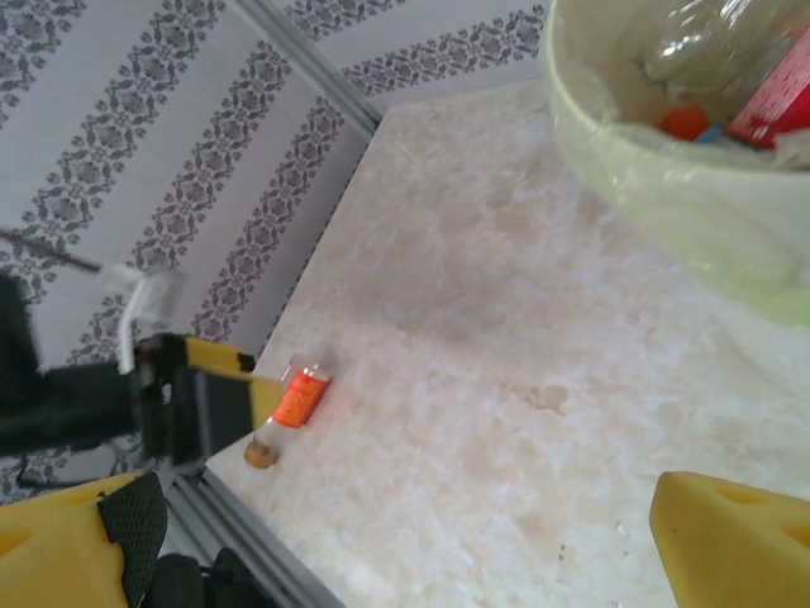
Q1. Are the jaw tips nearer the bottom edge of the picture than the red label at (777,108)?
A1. Yes.

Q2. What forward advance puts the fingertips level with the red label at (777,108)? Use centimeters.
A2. 13.4 cm.

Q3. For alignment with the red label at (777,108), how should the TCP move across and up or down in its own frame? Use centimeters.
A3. 14.2 cm to the right and 6.0 cm up.

